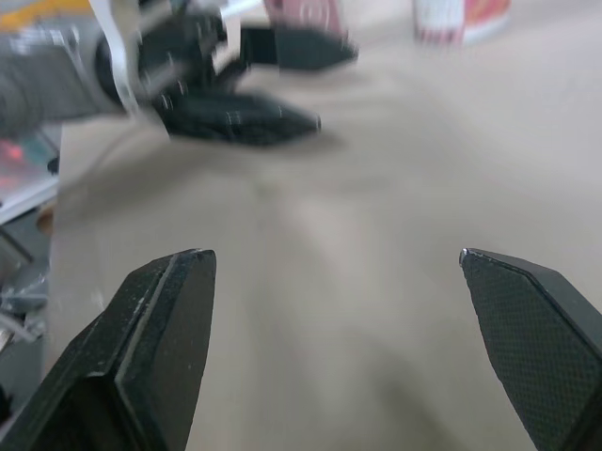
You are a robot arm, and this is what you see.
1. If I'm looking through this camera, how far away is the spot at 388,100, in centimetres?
23.1
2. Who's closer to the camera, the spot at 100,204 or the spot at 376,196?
spot at 376,196
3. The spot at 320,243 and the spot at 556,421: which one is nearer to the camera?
spot at 556,421
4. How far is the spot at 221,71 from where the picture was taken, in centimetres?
21.9
